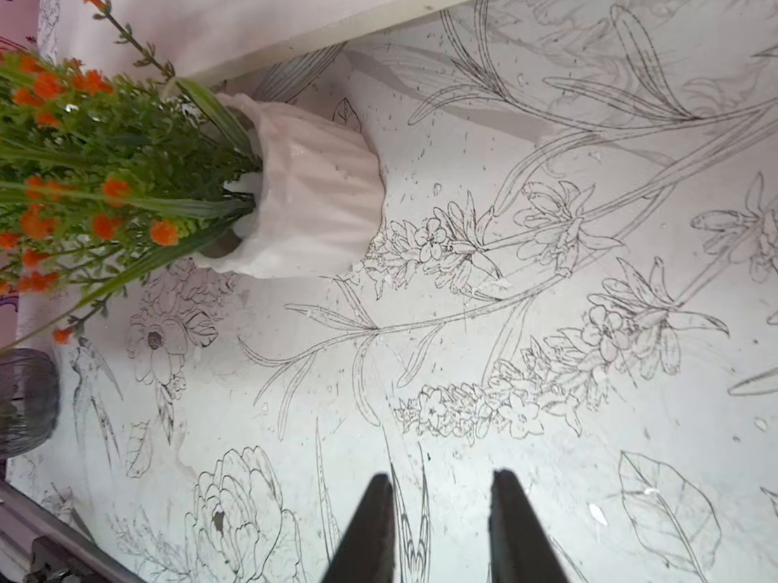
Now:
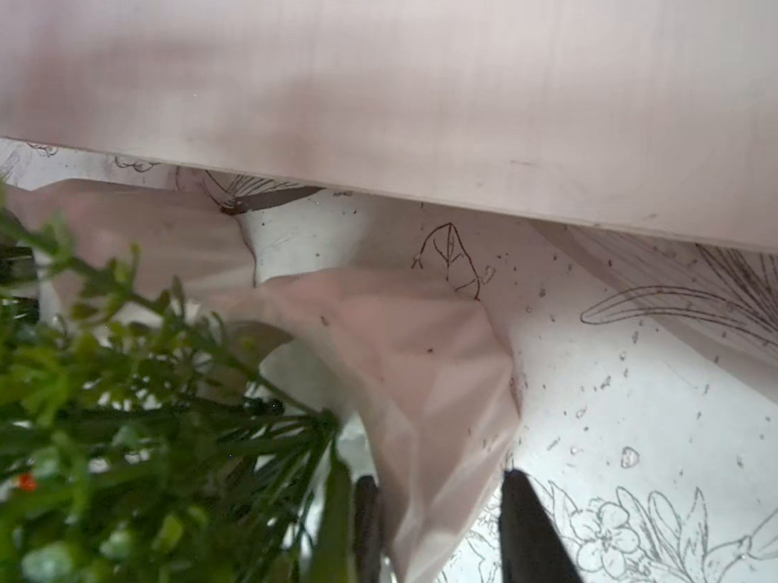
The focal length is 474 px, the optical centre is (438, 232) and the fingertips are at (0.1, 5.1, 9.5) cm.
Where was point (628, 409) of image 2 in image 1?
[434, 163]
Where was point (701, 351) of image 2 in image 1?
[462, 116]
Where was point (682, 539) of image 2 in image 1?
[464, 222]
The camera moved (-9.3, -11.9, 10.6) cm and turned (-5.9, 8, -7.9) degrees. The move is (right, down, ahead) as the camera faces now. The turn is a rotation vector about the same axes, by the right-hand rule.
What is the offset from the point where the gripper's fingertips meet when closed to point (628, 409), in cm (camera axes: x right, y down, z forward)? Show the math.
Match in image 1: (434, 163)
Lens distortion: small
Without the rotation = (434, 163) rotated by (5.9, -8, 7.9) degrees = (380, 107)
Disparity in y = 107 - 409 = -302 px
Pixels from centre = 107 - 232 = -125 px
Depth = (focal length * move down - pixels from centre * move ahead) / disparity = (474 * (-11.9) - (-125) * 10.6) / (-302) = (-5640.6 - (-1325)) / (-302) = -4315.6 / (-302) = 14.3 cm
Right of the camera: about 5.7 cm
Down from the camera: about 5.0 cm
Offset = (right, down, depth) - fingertips = (5.7, 5.0, 14.3) - (0.1, 5.1, 9.5) = (5.6, -0.1, 4.8) cm
Would the fingertips close on that exact spot? no
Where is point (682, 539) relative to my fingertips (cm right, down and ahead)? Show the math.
Match in image 1: (464, 222)
Lens distortion: small
Without the rotation = (464, 222) rotated by (5.9, -8, 7.9) degrees = (402, 172)
Disparity in y = 172 - 539 = -367 px
Pixels from centre = 172 - 232 = -60 px
Depth = (focal length * move down - pixels from centre * move ahead) / disparity = (474 * (-11.9) - (-60) * 10.6) / (-367) = (-5640.6 - (-636)) / (-367) = -5004.6 / (-367) = 13.6 cm
Right of the camera: about 7.0 cm
Down from the camera: about 8.2 cm
Offset = (right, down, depth) - fingertips = (7.0, 8.2, 13.6) - (0.1, 5.1, 9.5) = (6.9, 3.1, 4.1) cm
Would the fingertips close on that exact spot? no
